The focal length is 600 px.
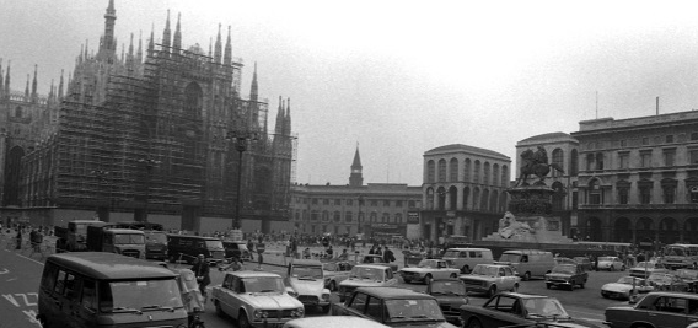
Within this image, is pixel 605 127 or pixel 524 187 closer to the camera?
pixel 524 187

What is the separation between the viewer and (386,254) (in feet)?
124

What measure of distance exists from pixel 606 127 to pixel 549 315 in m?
73.1

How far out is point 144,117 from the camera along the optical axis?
257 ft

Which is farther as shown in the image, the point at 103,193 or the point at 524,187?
the point at 103,193

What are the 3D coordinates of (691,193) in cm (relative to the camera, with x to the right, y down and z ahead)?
(3958, 341, 7034)

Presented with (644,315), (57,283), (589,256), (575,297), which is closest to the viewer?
(57,283)

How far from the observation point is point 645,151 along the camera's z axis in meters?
75.4

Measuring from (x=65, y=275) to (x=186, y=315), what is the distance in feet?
8.66

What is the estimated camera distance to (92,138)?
74.8 m

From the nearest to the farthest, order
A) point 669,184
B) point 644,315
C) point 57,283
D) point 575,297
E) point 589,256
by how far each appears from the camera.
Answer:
point 57,283
point 644,315
point 575,297
point 589,256
point 669,184

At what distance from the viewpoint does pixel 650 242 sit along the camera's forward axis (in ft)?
231

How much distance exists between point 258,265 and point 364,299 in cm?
2663

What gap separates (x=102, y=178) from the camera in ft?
236

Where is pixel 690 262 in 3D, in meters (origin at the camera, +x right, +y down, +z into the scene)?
(23.48, 6.77, 41.90)

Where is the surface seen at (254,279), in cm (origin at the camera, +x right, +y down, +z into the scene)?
(-241, 296, 1545)

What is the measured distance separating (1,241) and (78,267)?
173ft

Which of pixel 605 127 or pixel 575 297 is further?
pixel 605 127

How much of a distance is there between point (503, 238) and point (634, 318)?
40403mm

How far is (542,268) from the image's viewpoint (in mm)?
34405

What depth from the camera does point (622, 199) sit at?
77.0 m

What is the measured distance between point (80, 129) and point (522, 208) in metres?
53.3

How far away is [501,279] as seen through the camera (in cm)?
2428
